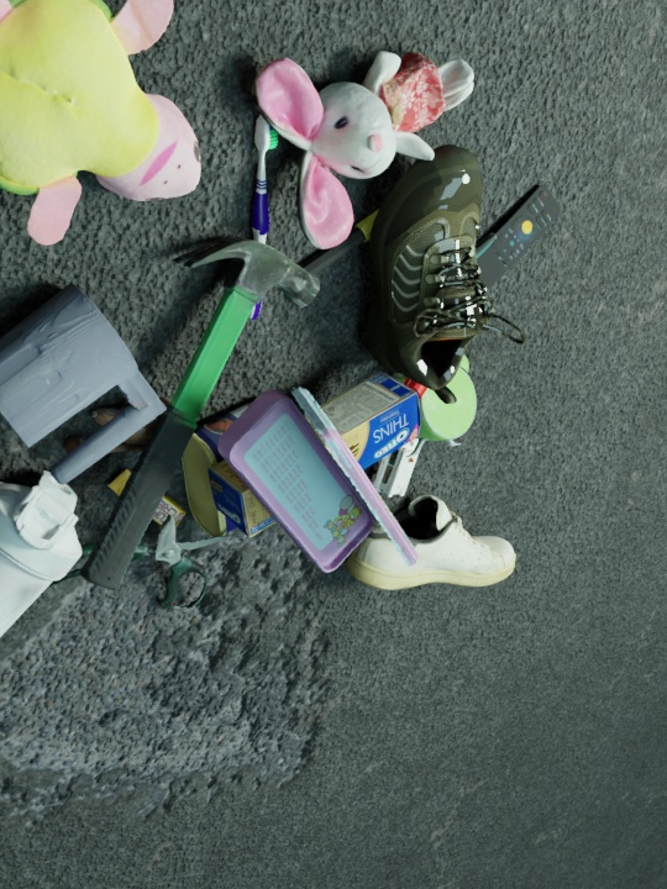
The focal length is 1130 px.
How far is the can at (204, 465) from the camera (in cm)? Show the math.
Edge pixels: (217, 415), (211, 536)
Physical span ≈ 11.4 cm
Span in the image = √((217 − 211)² + (536 − 415)²) = 121 px
Distance from the camera = focal length × physical span / span in the image = 1130 × 11.4 / 121 = 106.5 cm
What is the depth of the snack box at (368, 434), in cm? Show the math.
Edge pixels: (212, 499), (416, 394)
Physical span ≈ 21.1 cm
Span in the image = √((416 − 212)² + (499 − 394)²) = 229 px
Distance from the camera = focal length × physical span / span in the image = 1130 × 21.1 / 229 = 104.1 cm
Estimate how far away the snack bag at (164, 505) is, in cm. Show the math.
Edge pixels: (116, 475), (179, 522)
Physical span ≈ 7.2 cm
Span in the image = √((179 − 116)² + (522 − 475)²) = 79 px
Distance from the camera = focal length × physical span / span in the image = 1130 × 7.2 / 79 = 103.0 cm
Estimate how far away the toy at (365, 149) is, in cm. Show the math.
Edge pixels: (256, 85), (474, 85)
Physical span ≈ 18.1 cm
Span in the image = 474 − 256 = 218 px
Distance from the camera = focal length × physical span / span in the image = 1130 × 18.1 / 218 = 93.8 cm
